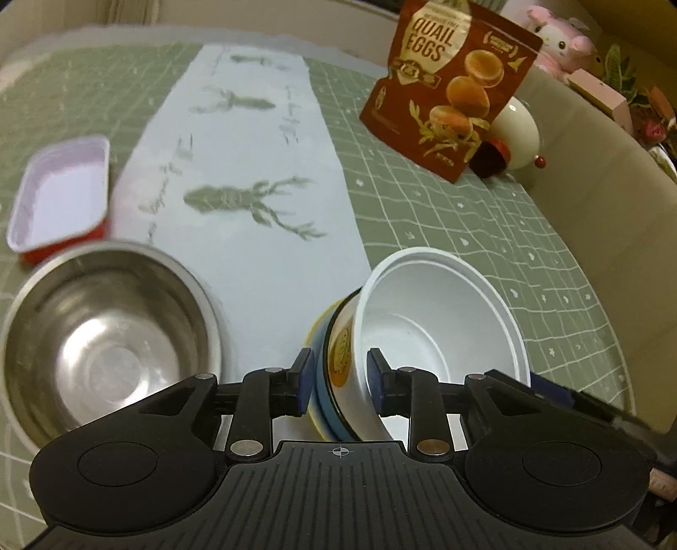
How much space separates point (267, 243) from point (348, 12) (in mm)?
1988

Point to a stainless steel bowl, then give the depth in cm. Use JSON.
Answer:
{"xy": [105, 338], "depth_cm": 19.4}

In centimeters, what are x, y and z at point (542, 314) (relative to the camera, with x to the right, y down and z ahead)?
(31.1, 5.4, 41.4)

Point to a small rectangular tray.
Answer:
[63, 195]

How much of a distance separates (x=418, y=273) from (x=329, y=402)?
9.7cm

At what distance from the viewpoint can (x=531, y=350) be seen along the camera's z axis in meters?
0.353

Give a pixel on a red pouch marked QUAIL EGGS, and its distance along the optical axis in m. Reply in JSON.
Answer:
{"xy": [444, 85], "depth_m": 0.473}

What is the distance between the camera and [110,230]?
0.828 feet

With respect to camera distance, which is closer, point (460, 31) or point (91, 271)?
point (91, 271)

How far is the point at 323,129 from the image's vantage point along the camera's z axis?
1.661 ft

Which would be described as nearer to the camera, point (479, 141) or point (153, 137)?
point (153, 137)

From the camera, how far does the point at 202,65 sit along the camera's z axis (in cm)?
55.5

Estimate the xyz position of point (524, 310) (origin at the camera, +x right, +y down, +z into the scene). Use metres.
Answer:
(0.260, 0.044, 0.394)

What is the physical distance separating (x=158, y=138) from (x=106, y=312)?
282 millimetres

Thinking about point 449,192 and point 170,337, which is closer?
point 170,337

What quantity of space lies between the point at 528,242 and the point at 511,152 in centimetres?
21.7

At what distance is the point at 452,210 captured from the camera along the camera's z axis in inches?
19.27

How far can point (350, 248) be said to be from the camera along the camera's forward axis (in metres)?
0.350

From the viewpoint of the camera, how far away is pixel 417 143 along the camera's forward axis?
543 mm

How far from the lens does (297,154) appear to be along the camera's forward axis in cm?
42.9
